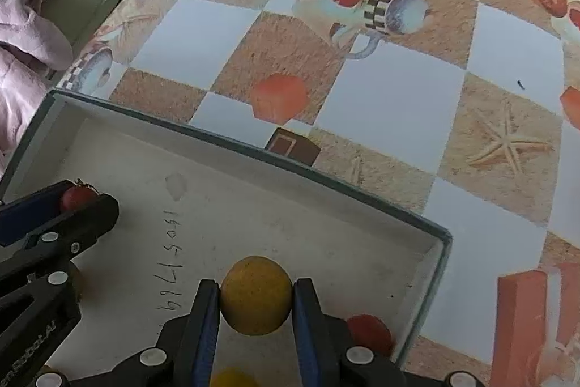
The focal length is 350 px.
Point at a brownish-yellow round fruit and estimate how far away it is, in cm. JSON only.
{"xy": [257, 290], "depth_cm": 10.8}
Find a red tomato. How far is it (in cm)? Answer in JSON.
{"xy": [367, 331], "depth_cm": 11.0}
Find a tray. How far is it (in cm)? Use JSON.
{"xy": [210, 196], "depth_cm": 15.6}
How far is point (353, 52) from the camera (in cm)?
16.7
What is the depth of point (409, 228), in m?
0.109
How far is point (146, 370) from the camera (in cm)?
6.8
